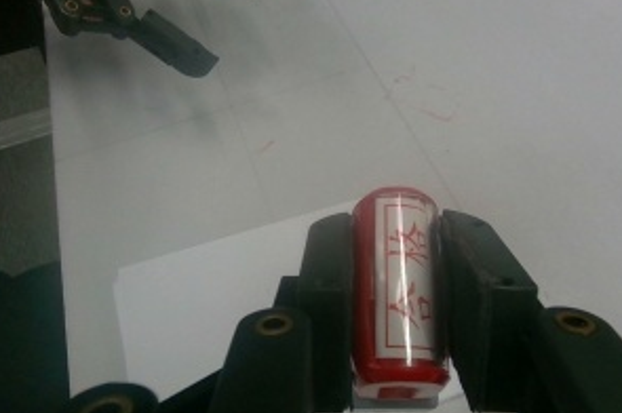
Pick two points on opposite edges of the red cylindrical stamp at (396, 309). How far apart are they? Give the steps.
Actual size ≈ 4.6 cm
Edge pixels: (388, 188), (402, 398)
Size in pixels = √((402 − 388)² + (398 − 188)²) = 210 px
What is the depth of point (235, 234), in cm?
23.3
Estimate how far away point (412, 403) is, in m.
0.095
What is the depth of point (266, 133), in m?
0.269
